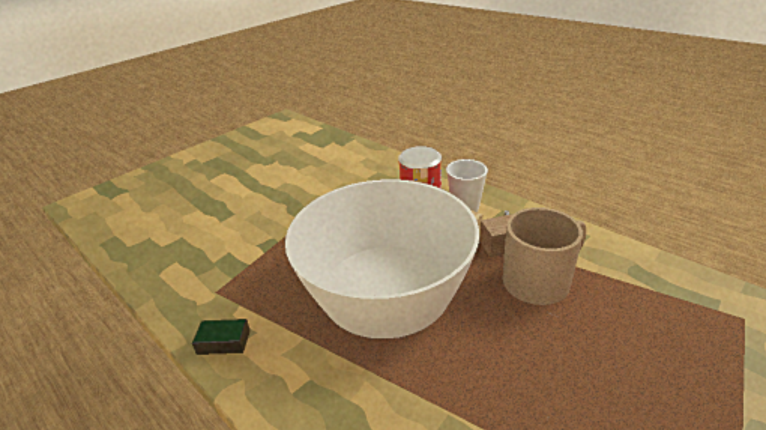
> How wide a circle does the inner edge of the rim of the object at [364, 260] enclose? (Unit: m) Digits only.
0.237
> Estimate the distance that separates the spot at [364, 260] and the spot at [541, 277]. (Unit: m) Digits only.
0.257
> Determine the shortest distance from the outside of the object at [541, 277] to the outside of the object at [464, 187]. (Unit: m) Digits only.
0.121
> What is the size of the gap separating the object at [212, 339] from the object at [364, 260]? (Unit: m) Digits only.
0.086
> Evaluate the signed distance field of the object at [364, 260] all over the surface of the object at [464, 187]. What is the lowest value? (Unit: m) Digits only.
0.079
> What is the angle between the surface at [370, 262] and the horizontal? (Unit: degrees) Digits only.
0
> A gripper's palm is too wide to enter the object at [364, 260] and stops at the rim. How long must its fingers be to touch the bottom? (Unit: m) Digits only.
0.100
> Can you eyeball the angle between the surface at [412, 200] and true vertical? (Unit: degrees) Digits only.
16
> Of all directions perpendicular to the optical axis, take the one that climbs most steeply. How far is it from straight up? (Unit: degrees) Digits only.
35
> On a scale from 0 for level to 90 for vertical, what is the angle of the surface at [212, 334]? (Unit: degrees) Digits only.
2
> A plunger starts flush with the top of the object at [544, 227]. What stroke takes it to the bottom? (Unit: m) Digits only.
0.090
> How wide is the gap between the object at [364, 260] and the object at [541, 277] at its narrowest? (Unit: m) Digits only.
0.040
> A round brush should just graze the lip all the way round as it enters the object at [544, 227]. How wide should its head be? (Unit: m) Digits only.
0.084
